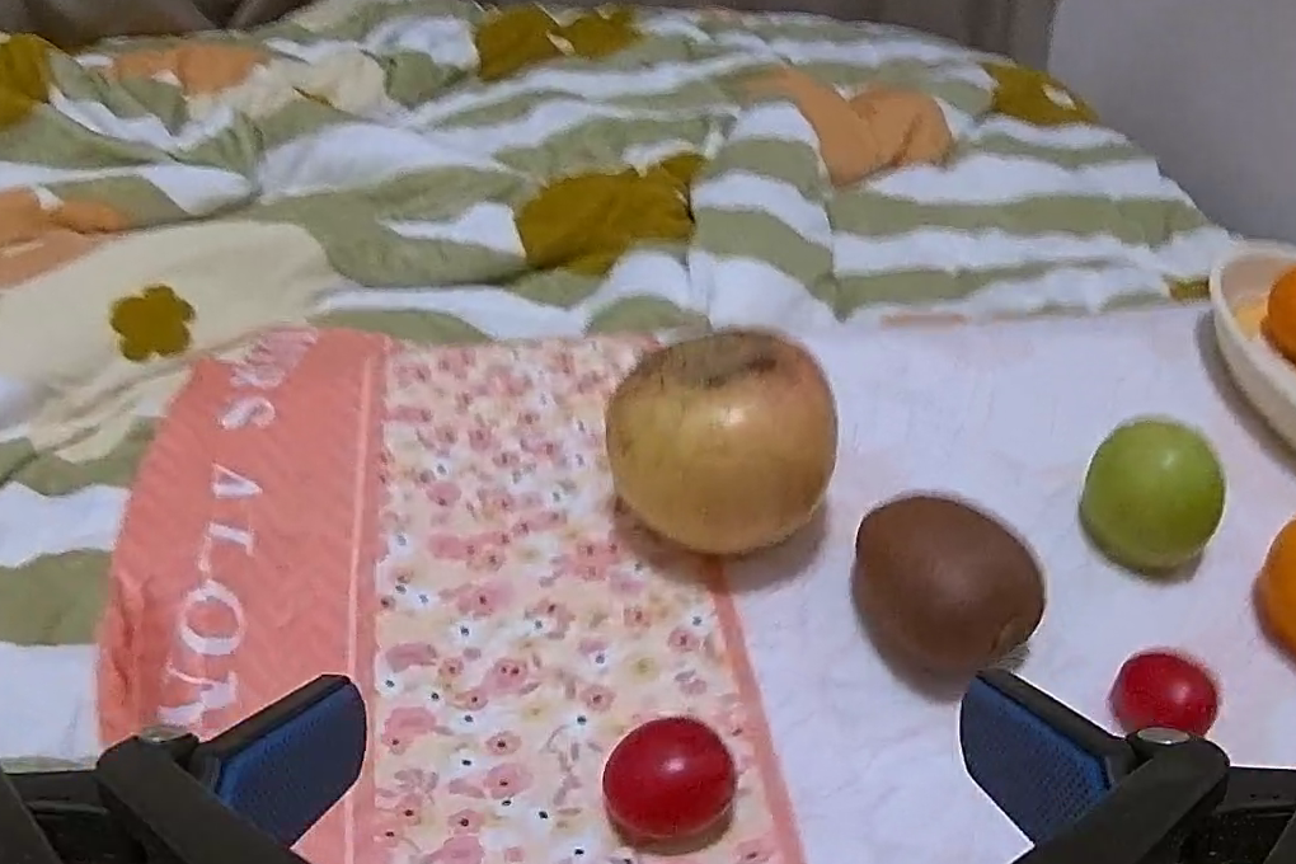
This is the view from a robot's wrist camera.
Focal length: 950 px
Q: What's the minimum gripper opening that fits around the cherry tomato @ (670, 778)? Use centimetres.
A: 3.3 centimetres
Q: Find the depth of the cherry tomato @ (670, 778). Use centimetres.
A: 22.3 centimetres
